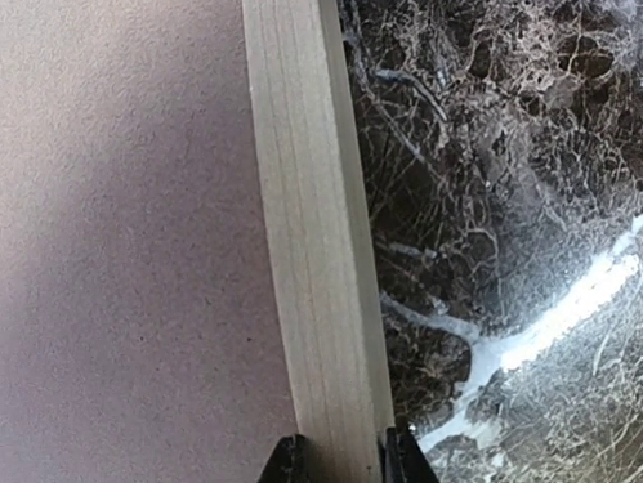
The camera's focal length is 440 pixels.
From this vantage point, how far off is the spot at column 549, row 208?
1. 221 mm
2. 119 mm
2
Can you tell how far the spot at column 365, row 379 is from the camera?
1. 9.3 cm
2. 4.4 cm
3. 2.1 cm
1
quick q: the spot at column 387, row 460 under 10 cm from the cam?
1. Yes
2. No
1
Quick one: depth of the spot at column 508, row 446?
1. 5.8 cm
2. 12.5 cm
2
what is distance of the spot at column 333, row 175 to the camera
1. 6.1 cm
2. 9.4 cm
2
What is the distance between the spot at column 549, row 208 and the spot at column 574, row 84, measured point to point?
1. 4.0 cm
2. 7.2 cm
1
